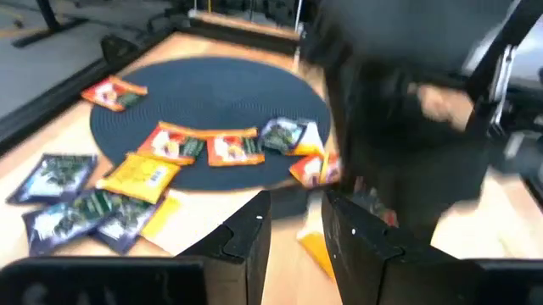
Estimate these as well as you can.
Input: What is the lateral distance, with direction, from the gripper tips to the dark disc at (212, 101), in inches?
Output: left: 4.6 in
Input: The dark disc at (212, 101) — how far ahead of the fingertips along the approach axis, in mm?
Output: approx. 380 mm
